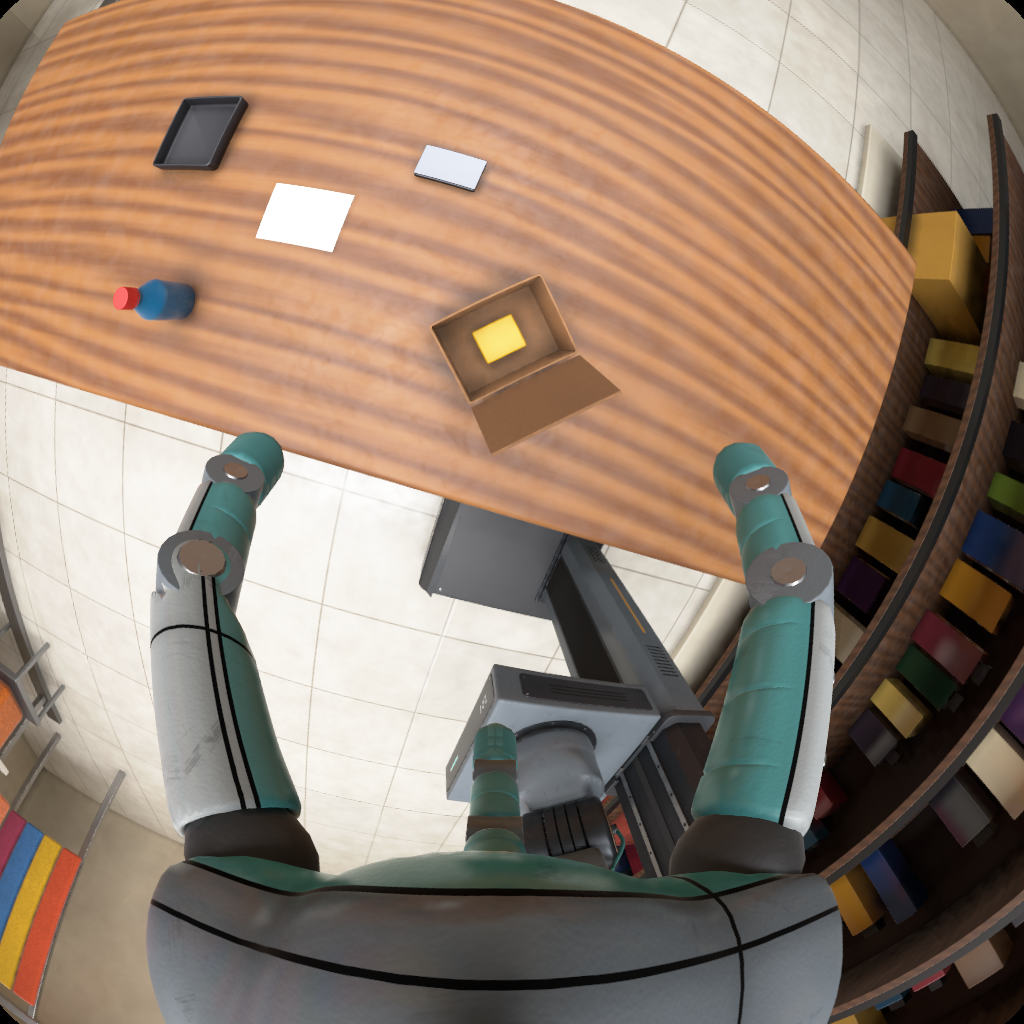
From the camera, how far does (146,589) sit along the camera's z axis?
56.38 inches

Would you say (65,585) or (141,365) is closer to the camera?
(141,365)

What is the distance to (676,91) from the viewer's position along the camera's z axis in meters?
0.421

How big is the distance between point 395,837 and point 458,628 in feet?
6.671

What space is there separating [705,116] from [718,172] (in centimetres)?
11.3

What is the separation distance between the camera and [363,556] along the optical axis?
150.6 cm

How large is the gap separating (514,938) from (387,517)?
1511 millimetres

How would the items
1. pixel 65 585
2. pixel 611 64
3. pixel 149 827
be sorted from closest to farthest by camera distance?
1. pixel 611 64
2. pixel 65 585
3. pixel 149 827

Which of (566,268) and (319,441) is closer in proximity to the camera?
(566,268)

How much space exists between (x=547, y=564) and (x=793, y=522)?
1251mm

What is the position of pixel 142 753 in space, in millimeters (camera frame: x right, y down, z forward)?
(-2579, 1685, 1851)

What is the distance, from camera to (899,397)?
1234 millimetres

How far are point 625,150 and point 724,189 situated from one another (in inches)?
7.05

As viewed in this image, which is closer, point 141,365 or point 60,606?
point 141,365

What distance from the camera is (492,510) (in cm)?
66.4

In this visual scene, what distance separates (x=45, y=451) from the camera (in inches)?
43.69

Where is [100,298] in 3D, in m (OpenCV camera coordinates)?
(-0.703, -0.365, 0.422)

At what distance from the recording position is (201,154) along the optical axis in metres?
0.370

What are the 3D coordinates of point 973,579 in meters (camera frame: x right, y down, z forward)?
(1.623, 0.237, 0.860)

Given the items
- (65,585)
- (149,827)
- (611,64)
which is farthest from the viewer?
(149,827)

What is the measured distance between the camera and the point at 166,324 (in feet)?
1.549

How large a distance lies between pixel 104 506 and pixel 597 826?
2.097 meters

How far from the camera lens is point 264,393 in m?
0.544
